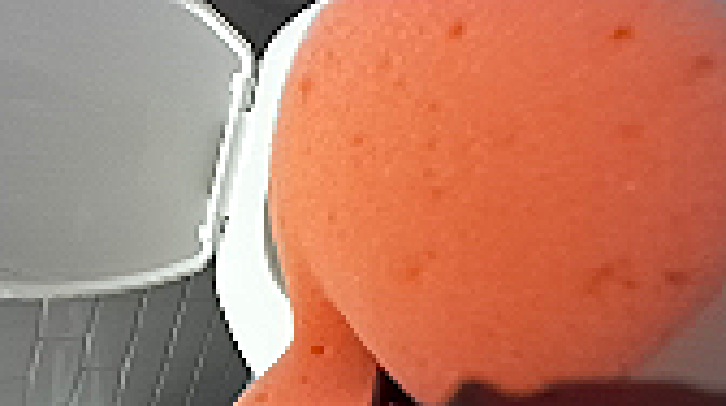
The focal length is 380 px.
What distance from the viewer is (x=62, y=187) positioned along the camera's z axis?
15.71 inches

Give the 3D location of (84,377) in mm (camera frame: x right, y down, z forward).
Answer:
(-534, 342, 745)

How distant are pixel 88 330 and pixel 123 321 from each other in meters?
0.057

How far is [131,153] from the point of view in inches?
16.75

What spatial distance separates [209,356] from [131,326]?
217 mm

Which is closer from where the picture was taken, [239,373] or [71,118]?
[71,118]

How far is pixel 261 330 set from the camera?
1.233ft

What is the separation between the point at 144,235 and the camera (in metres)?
0.446

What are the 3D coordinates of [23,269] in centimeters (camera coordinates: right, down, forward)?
(-34.0, 6.6, 38.7)

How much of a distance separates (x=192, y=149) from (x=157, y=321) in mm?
511

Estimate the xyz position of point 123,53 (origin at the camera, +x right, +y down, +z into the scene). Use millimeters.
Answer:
(-244, -163, 399)

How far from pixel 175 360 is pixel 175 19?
744 mm

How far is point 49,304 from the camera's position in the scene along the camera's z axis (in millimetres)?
656

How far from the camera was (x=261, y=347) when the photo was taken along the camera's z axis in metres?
0.366

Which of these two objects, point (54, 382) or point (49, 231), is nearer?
point (49, 231)

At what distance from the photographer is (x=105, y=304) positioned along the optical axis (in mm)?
714

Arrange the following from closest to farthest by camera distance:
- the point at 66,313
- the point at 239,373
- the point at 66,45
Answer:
the point at 66,45 < the point at 66,313 < the point at 239,373

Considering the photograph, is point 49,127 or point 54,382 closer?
point 49,127

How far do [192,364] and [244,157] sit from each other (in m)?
0.665

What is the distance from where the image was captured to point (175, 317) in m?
0.813

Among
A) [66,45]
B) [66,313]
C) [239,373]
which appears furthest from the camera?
[239,373]

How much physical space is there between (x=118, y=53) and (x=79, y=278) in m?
0.248

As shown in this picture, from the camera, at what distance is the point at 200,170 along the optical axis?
46.1cm
